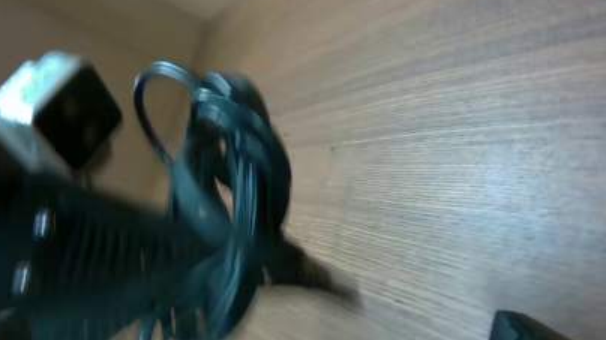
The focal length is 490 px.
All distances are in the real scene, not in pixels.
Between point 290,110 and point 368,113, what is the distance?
0.139 metres

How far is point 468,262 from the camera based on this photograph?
259 mm

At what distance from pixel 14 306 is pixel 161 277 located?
45 mm

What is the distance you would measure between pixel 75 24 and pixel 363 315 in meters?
0.795

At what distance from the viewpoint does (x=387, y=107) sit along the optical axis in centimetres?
36.0

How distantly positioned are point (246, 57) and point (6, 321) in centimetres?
61.9

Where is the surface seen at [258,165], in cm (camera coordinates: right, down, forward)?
(-1.4, -0.2, 15.6)

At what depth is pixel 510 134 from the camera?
0.262 metres

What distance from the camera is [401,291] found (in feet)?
0.958

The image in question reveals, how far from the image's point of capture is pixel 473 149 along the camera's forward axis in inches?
10.99

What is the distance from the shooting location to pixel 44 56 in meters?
0.837

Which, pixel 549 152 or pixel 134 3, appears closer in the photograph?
pixel 549 152

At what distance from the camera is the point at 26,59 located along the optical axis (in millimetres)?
827

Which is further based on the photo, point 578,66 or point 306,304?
point 306,304

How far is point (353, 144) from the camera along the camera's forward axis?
383 millimetres

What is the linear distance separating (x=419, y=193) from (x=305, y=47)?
0.870ft

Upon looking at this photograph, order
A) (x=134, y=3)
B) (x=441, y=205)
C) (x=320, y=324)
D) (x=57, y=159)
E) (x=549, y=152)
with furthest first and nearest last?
(x=134, y=3)
(x=320, y=324)
(x=441, y=205)
(x=549, y=152)
(x=57, y=159)

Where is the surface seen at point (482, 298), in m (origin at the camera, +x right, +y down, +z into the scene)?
(0.087, 0.063, 0.245)

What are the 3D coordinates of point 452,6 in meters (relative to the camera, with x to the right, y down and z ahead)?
(0.100, -0.111, 0.333)

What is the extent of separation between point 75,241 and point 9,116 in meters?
0.076

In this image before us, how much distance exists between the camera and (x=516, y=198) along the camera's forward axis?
9.70 inches

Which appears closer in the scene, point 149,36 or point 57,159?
point 57,159

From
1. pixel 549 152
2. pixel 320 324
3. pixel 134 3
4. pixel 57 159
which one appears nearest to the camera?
pixel 57 159
